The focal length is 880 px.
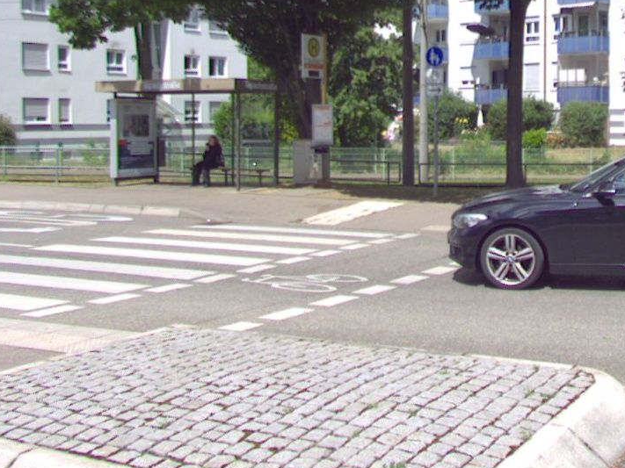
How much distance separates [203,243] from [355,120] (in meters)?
21.7

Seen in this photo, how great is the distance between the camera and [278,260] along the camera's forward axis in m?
11.0

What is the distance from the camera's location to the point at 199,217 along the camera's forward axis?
16343 mm

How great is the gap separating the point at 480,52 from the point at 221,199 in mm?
36506

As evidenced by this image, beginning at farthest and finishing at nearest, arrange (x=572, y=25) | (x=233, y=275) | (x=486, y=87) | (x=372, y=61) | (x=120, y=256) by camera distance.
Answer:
(x=486, y=87)
(x=572, y=25)
(x=372, y=61)
(x=120, y=256)
(x=233, y=275)

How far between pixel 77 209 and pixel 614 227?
12.5 m

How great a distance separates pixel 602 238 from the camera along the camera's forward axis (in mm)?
8261

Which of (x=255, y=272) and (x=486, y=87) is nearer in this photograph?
(x=255, y=272)

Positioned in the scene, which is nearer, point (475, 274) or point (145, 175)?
point (475, 274)

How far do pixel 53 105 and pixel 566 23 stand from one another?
28058mm

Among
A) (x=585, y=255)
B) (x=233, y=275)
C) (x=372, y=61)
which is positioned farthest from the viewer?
(x=372, y=61)

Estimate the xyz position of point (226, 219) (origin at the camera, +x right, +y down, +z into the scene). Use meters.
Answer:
(-1.47, -0.28, 16.00)

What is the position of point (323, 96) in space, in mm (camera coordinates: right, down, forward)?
(247, -3012, 19742)

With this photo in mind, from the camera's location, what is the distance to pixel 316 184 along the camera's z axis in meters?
20.3

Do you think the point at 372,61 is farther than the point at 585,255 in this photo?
Yes

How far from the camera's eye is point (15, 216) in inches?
686

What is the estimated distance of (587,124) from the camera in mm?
43496

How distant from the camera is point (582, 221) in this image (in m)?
8.50

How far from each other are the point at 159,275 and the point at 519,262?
4088 millimetres

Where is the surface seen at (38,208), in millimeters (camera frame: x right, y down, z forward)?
(-5487, -556, 18955)

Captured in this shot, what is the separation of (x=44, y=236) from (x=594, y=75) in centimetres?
3971

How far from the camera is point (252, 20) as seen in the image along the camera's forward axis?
2003 centimetres

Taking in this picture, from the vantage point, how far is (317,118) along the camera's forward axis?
65.2 ft
